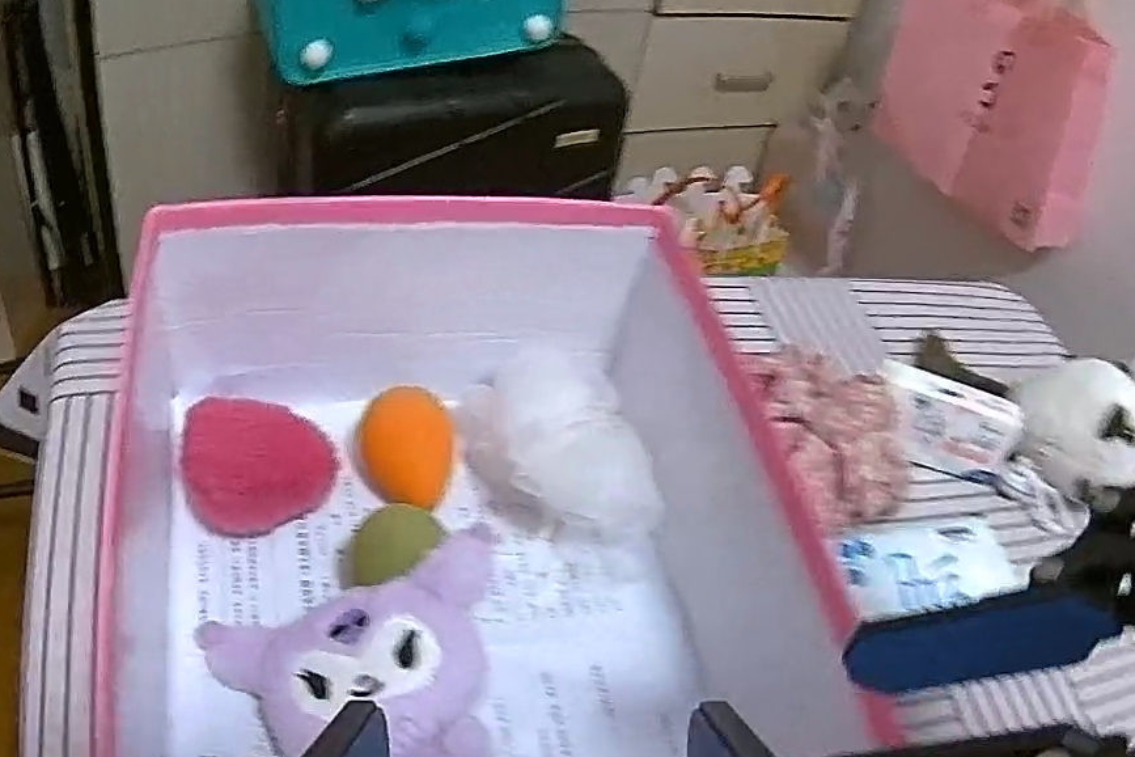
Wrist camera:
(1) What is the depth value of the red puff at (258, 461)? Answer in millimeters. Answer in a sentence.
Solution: The distance from the camera to the red puff at (258, 461) is 362 mm.
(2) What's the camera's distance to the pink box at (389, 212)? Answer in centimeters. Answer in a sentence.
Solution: The z-distance from the camera to the pink box at (389, 212) is 35.9 cm.
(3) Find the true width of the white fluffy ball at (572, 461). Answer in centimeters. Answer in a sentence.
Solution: The width of the white fluffy ball at (572, 461) is 6.1 cm.
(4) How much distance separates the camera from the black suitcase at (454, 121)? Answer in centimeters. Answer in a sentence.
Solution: From the viewpoint of this photo, the black suitcase at (454, 121) is 89.5 cm away.
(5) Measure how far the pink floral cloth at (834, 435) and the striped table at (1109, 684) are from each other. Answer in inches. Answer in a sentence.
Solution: In the real scene, the pink floral cloth at (834, 435) and the striped table at (1109, 684) are separated by 7.2 in, point to point.
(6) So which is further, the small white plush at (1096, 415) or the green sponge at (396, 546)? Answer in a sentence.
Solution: Between the small white plush at (1096, 415) and the green sponge at (396, 546), the object deeper in the scene is the small white plush.
